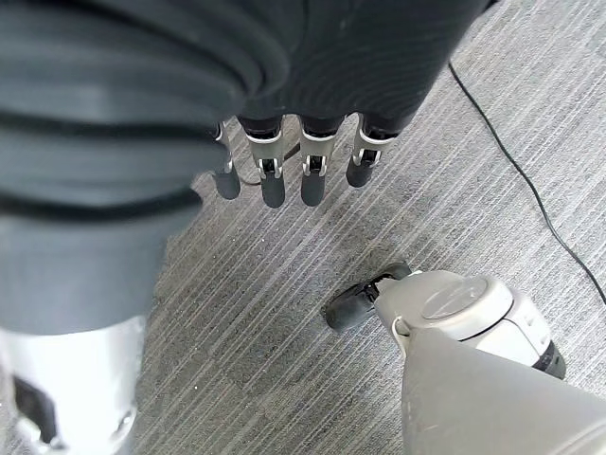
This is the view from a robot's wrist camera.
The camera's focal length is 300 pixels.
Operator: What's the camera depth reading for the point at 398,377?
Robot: About 569 millimeters
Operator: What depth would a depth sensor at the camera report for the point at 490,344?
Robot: About 218 millimeters
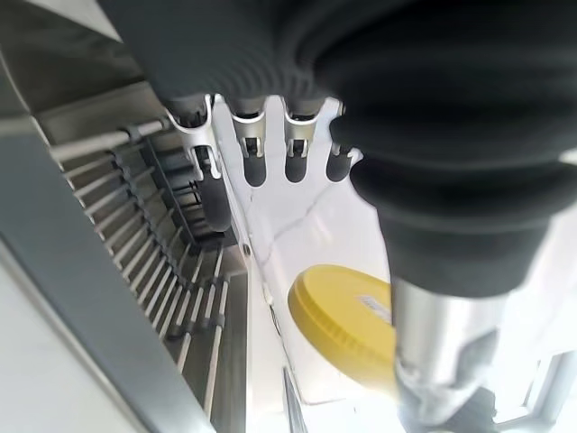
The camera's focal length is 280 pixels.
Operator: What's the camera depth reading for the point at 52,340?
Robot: About 86 millimeters
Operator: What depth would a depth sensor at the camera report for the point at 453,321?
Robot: About 80 millimeters
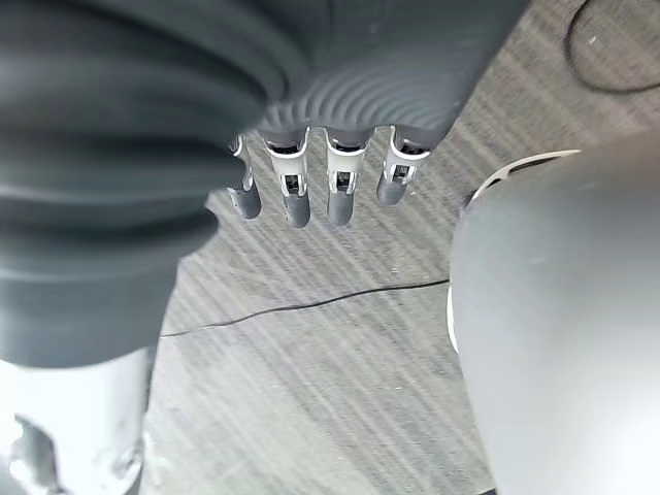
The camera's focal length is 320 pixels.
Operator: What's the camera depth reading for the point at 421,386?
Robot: About 700 millimeters
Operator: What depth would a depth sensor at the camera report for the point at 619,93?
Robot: About 476 millimeters
